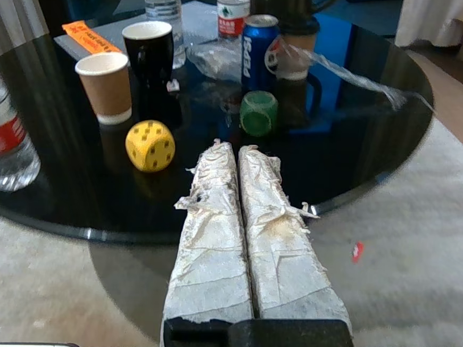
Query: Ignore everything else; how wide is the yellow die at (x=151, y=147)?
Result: Just about 0.064 m.
